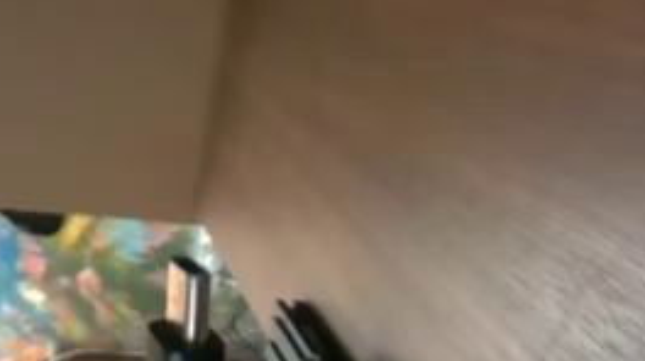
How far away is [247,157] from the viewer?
0.734 metres

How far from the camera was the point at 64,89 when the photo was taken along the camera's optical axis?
2.660 ft

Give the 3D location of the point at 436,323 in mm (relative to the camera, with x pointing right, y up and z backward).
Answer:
(57, -74, -415)

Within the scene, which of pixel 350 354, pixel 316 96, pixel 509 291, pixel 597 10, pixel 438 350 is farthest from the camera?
pixel 316 96

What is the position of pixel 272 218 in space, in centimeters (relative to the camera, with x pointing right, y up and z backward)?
(-4.3, -3.1, -65.7)

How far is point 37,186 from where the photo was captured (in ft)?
2.719

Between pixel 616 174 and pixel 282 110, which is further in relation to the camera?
pixel 282 110

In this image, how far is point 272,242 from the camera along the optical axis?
0.651 m

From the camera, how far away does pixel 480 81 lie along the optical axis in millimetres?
408

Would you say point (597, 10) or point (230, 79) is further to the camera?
point (230, 79)

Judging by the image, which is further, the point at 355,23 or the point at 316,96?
the point at 316,96

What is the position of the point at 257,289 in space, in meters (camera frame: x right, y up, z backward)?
(-0.056, -0.093, -0.674)

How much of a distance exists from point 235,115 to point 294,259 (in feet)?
0.739

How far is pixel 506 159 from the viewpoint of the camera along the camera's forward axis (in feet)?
1.245

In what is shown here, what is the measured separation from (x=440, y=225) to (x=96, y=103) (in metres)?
0.511

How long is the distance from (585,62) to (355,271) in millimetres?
212

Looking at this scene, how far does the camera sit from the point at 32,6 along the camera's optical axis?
0.781 metres

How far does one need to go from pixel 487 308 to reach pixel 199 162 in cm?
54.9

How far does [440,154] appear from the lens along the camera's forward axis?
17.02 inches

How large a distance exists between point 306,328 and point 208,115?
1.259 ft

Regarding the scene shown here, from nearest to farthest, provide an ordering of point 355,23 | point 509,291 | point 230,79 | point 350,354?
point 509,291
point 350,354
point 355,23
point 230,79

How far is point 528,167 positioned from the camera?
0.364 meters

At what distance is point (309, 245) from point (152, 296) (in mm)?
2036
